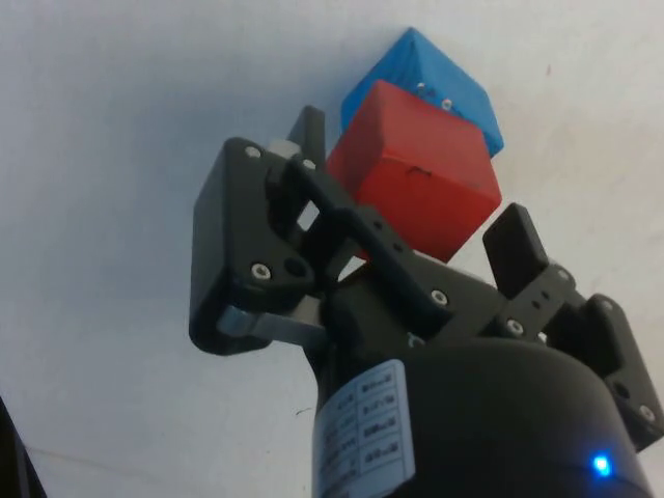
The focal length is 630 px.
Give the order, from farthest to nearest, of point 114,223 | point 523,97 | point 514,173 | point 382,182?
point 114,223 → point 514,173 → point 523,97 → point 382,182

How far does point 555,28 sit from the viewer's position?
282mm

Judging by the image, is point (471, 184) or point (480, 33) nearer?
point (471, 184)

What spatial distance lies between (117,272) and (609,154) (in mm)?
287

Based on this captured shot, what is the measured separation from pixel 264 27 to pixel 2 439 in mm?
400

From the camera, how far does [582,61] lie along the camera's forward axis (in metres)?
0.29

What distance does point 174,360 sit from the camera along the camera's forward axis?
448mm

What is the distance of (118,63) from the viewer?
11.51 inches

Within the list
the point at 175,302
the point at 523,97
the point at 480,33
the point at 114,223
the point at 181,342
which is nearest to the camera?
the point at 480,33

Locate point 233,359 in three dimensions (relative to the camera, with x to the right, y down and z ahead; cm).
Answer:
(-7.1, 7.1, 44.8)

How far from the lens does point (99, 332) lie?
427mm

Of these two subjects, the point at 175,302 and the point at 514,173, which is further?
the point at 175,302

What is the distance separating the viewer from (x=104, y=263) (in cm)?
38.1

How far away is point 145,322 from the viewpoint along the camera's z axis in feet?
1.38

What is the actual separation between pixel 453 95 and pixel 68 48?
6.82 inches

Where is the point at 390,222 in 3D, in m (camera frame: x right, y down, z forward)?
(0.020, -0.014, 0.228)

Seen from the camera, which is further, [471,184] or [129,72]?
[129,72]

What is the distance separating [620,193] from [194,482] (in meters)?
0.43

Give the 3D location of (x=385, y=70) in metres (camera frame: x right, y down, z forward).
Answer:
(0.023, -0.084, 0.280)

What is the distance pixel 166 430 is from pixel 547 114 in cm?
37.5

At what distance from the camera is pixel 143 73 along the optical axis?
29.6cm

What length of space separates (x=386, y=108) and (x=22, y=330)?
0.32 metres

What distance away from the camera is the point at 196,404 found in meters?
0.49
